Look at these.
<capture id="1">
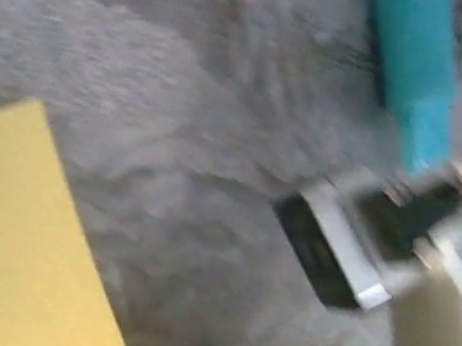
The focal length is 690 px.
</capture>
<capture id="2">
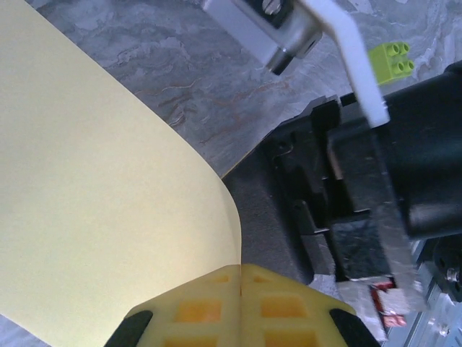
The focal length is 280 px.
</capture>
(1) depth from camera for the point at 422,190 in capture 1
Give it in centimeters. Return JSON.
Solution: {"answer_cm": 20.4}
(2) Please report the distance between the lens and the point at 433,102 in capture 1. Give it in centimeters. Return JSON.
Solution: {"answer_cm": 34.8}
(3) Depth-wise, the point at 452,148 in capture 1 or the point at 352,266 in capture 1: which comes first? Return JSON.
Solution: {"answer": "point at 352,266 in capture 1"}
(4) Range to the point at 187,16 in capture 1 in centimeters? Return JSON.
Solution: {"answer_cm": 25.9}
